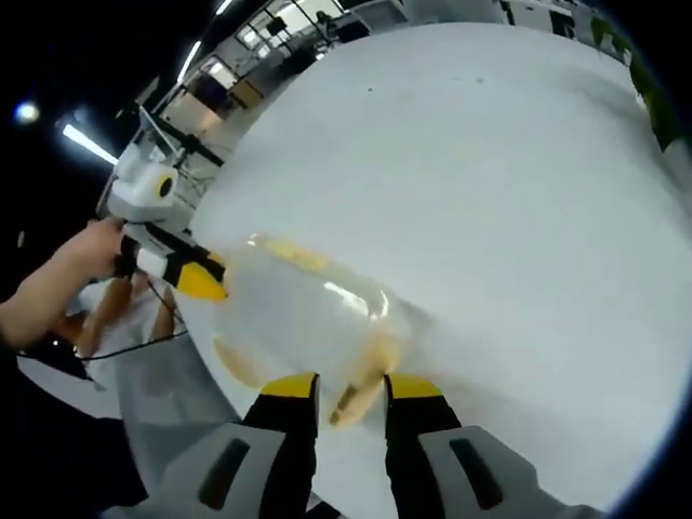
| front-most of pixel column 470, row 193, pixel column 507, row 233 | Pixel column 507, row 233. |
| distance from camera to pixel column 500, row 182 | 18.4cm. |
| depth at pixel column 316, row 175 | 32.0cm. |
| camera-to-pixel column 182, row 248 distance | 21.5cm. |
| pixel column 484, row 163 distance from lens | 19.7cm. |
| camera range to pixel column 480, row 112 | 21.9cm. |
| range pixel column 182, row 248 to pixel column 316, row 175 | 21.3cm. |
